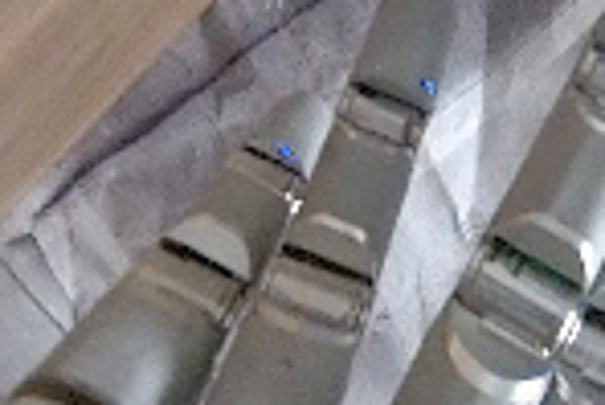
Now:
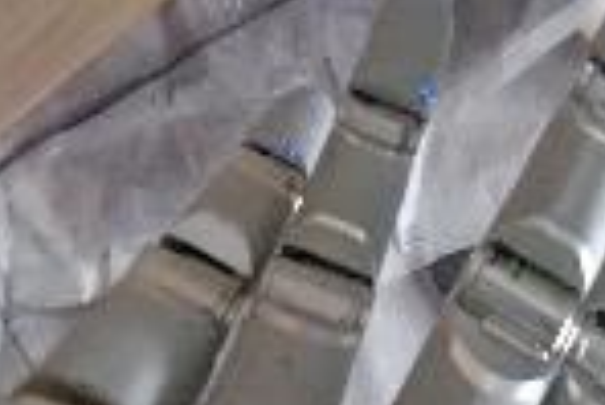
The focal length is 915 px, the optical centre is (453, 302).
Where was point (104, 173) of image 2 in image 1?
[159, 192]
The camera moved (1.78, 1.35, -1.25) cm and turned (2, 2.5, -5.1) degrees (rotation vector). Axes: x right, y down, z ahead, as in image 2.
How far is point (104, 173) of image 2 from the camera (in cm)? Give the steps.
Same point in image 1: (159, 192)
Lens distortion: small, but non-square pixels can throw off triangulation
Depth by eye ≈ 56.6 cm
